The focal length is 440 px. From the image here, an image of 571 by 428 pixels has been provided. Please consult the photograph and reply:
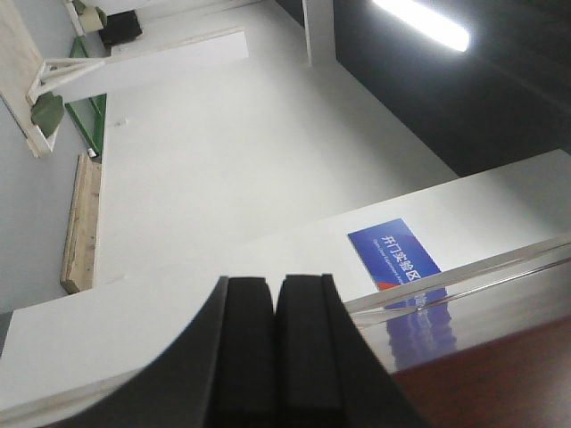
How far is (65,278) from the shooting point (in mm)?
2820

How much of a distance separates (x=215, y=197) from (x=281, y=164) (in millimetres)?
631

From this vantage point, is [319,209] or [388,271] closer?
[388,271]

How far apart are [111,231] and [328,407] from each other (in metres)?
3.652

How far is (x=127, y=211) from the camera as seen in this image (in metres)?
3.651

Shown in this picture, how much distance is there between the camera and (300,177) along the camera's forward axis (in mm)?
3512

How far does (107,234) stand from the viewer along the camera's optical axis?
345.0 cm

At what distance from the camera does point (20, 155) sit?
278.4cm

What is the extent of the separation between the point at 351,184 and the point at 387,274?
1724 millimetres

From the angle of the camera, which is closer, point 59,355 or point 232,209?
point 59,355

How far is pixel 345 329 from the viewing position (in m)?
0.094

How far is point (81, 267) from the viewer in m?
3.002

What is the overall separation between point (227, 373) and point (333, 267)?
174.8cm

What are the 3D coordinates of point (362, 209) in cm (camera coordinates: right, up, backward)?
(40.2, -7.3, -205.0)

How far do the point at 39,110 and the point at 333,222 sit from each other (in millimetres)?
2198

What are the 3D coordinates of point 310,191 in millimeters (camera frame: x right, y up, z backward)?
(266, 24, -3387)

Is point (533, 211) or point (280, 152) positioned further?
point (280, 152)

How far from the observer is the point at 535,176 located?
206.1 centimetres

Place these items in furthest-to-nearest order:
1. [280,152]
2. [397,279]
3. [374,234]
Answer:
[280,152]
[374,234]
[397,279]

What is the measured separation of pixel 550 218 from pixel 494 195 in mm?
232

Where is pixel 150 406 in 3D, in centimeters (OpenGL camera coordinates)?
(-2.0, -3.3, -6.9)

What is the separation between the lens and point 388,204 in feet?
6.792

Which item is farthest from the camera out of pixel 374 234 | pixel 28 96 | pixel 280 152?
pixel 280 152
